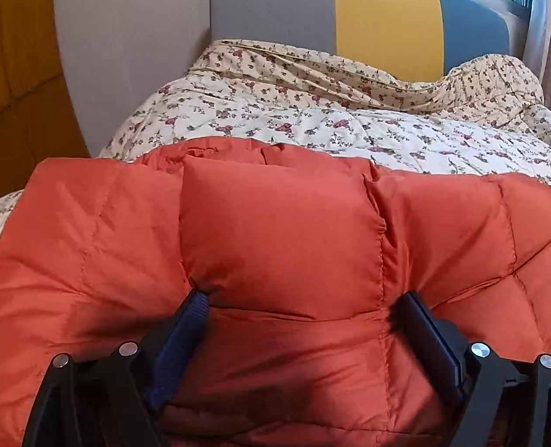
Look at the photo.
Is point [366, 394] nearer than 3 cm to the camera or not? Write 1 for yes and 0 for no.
0
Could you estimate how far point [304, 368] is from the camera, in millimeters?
That's 74 mm.
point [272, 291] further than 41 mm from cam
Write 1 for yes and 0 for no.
1
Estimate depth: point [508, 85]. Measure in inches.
Estimated at 23.5 in.
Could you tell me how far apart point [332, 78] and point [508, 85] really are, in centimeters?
About 68.1 cm, straight-line.
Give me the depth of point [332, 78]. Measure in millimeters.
Maybe 673 mm.
